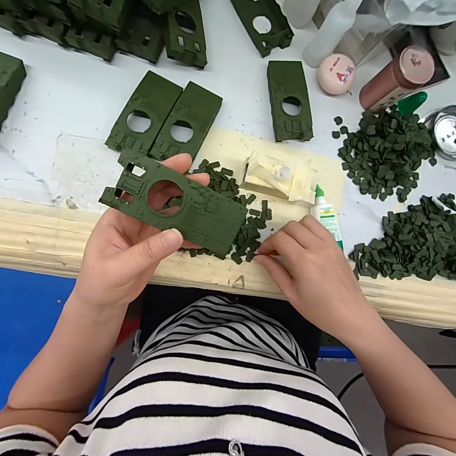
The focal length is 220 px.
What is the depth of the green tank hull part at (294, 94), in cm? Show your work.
Endpoints: (284, 60), (294, 140)
True size: about 10.3 cm
Size in the image = sqrt((294 - 284)^2 + (140 - 60)^2) = 81 px
Distance from the camera = focal length * true size / size in the image = 220 * 10.3 / 81 = 28.0 cm
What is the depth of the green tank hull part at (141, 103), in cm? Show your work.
Endpoints: (161, 76), (119, 151)
True size: about 10.1 cm
Size in the image = sqrt((161 - 119)^2 + (151 - 76)^2) = 86 px
Distance from the camera = focal length * true size / size in the image = 220 * 10.1 / 86 = 25.8 cm
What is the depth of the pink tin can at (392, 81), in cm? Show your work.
Endpoints: (364, 110), (428, 52)
True size: about 11.0 cm
Size in the image = sqrt((428 - 364)^2 + (110 - 52)^2) = 86 px
Distance from the camera = focal length * true size / size in the image = 220 * 11.0 / 86 = 28.1 cm
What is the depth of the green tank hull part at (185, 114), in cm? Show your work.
Endpoints: (200, 86), (162, 160)
True size: about 10.0 cm
Size in the image = sqrt((200 - 162)^2 + (160 - 86)^2) = 83 px
Distance from the camera = focal length * true size / size in the image = 220 * 10.0 / 83 = 26.5 cm
